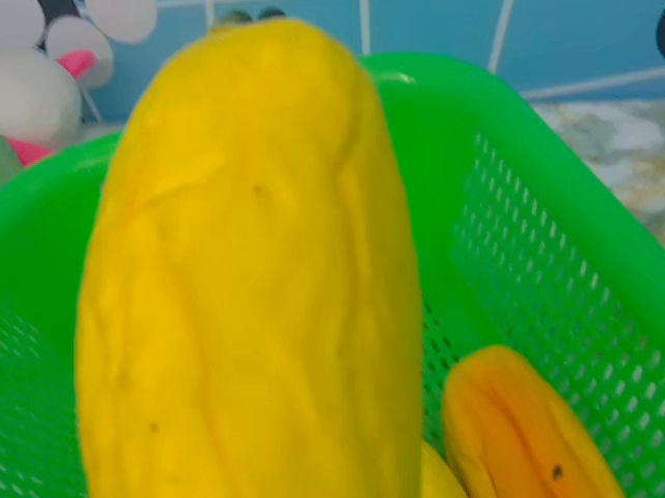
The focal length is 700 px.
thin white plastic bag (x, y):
not in this picture
camera depth of the long wrinkled yellow toy fruit at (239, 410):
0.061 m
estimated 3D distance, pixel (259, 303) to pixel (262, 395):
0.008 m
pixel (468, 327) camera depth:
0.352 m
